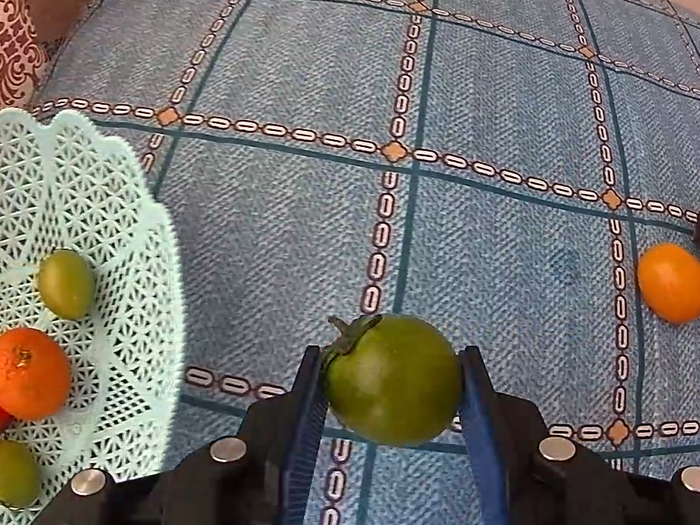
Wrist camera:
Would a right-to-left scan of this photo reach the green tomato at (391, 369) before the smooth orange fruit at (673, 282)? -> No.
Counting pixel columns from the left edge, does the smooth orange fruit at (673, 282) sit in a higher-numbered column than the green tomato at (391, 369)? -> Yes.
To push the pale blue lattice basket at (11, 192) off the nearer of the photo's left and right edges, which side of it do I poke, left or right? -> Right.
